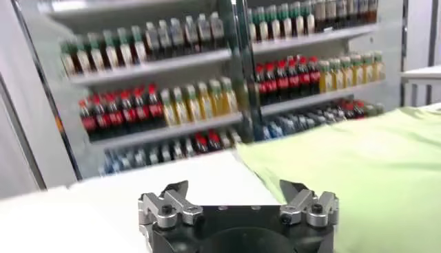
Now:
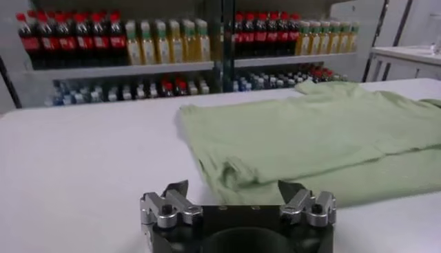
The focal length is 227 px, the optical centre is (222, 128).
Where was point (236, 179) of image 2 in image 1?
hidden
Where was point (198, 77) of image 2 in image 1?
[228, 127]
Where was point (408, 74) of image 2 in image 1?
out of view
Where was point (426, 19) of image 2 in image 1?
out of view
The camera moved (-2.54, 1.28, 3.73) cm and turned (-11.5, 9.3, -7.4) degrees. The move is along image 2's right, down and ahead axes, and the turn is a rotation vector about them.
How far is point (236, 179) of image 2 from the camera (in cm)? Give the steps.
Same point in image 1: hidden, so can't triangulate
Depth by eye ≈ 30.2 cm
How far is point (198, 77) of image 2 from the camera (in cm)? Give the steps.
Same point in image 1: (228, 127)
Lens distortion: small
With the camera's turn undone = (228, 127) rotated by (11.5, -9.3, 7.4) degrees = (194, 79)
Disparity in x = 194 - 198 = -4 px, too small to triangulate
Depth by eye ≈ 146.7 cm
